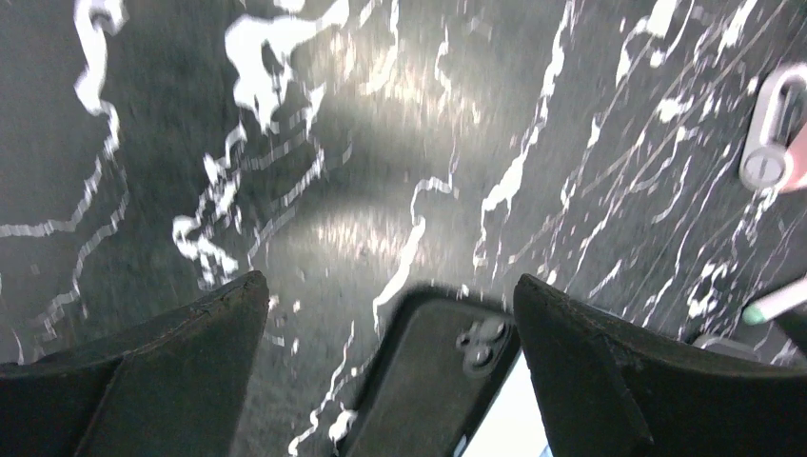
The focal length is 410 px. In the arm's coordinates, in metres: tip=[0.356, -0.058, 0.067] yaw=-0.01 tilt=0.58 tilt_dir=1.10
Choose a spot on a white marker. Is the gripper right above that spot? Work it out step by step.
White marker: pixel (788, 297)
Going straight down, the gripper lands at: (361, 233)
Error right in the image ~ 0.316 m
Error up in the image ~ -0.081 m
Image right, in the arm's axes = (cos(yaw), sin(yaw)) = (cos(-0.01), sin(-0.01)) = (1.000, -0.010)
Image up, in the arm's axes = (-sin(yaw), cos(yaw)) = (0.010, 1.000)
Move = error right * image right + error up * image up = 0.316 * (1.000, -0.010) + (-0.081) * (0.010, 1.000) = (0.315, -0.084) m
Target = tip + move = (0.356, -0.058) + (0.315, -0.084) = (0.671, -0.142) m
Distance to move = sqrt(0.315**2 + (-0.084)**2) = 0.326 m
Lined up (within 0.02 m)? 0.326 >= 0.02, so no
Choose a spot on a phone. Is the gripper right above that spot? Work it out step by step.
Phone: pixel (443, 361)
Going straight down, the gripper lands at: (361, 233)
Error right in the image ~ 0.045 m
Error up in the image ~ -0.083 m
Image right, in the arm's axes = (cos(yaw), sin(yaw)) = (cos(-0.01), sin(-0.01)) = (1.000, -0.010)
Image up, in the arm's axes = (-sin(yaw), cos(yaw)) = (0.010, 1.000)
Move = error right * image right + error up * image up = 0.045 * (1.000, -0.010) + (-0.083) * (0.010, 1.000) = (0.044, -0.083) m
Target = tip + move = (0.356, -0.058) + (0.044, -0.083) = (0.400, -0.141) m
Distance to move = sqrt(0.044**2 + (-0.083)**2) = 0.094 m
Lined up (within 0.02 m)? 0.094 >= 0.02, so no
